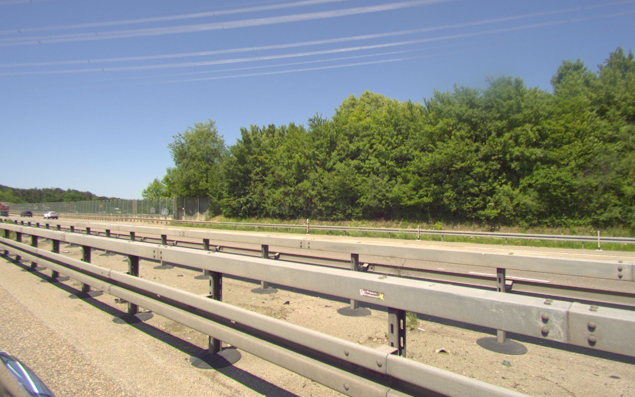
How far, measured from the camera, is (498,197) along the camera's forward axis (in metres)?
27.2

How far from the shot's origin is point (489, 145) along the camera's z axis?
27.9 m

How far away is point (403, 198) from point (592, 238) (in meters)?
13.5

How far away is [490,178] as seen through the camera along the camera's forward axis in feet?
95.0

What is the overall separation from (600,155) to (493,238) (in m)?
9.51

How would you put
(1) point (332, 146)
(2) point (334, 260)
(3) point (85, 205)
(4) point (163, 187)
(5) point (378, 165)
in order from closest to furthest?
(2) point (334, 260)
(5) point (378, 165)
(1) point (332, 146)
(4) point (163, 187)
(3) point (85, 205)

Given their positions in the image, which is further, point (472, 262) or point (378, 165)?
point (378, 165)

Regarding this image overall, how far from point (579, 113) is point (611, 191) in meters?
6.03

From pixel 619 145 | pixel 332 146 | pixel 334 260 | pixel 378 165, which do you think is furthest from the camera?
pixel 332 146

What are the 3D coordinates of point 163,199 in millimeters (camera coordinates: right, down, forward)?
(-25878, 183, 59704)

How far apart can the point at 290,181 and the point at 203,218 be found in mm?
17431

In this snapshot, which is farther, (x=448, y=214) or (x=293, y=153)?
(x=293, y=153)

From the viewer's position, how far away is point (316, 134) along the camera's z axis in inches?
1561

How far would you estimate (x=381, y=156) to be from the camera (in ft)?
117

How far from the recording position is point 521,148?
26.8 meters

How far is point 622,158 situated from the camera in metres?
24.6

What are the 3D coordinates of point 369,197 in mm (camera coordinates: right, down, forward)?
(4857, -53, 33299)

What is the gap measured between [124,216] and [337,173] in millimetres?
42111

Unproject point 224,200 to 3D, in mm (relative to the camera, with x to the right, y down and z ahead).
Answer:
(-12701, 244, 48648)

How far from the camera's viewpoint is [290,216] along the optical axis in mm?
38840

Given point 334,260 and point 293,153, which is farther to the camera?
point 293,153

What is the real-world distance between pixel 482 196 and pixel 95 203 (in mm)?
70137

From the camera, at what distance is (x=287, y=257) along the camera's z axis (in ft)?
40.5
